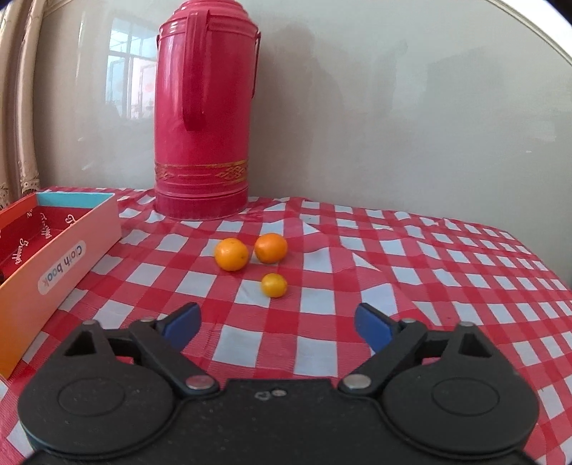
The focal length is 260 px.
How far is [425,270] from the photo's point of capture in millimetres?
282

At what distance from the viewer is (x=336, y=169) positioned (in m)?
0.458

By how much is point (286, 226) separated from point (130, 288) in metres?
0.203

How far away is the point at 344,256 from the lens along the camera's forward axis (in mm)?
277

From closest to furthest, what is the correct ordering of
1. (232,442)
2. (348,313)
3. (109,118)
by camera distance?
1. (232,442)
2. (348,313)
3. (109,118)

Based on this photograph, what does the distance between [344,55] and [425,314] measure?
418mm

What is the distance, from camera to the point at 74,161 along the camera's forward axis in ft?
1.574

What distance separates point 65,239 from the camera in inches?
7.09

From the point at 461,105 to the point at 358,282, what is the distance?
0.425 metres

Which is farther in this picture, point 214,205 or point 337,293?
point 214,205

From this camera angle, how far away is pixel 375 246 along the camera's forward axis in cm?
32.8

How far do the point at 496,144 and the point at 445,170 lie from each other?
15.0 centimetres

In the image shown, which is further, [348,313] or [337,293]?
[337,293]

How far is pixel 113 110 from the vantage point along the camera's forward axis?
0.429 meters

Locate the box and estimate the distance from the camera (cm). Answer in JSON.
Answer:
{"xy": [64, 258], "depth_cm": 18.1}

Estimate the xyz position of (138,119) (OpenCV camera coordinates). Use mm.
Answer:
(-286, -248, 438)

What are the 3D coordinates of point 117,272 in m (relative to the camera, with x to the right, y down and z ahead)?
(-0.165, 0.030, 0.233)

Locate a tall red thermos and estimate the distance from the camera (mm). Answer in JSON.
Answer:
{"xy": [204, 107], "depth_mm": 287}

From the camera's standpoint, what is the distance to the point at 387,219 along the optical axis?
416 millimetres
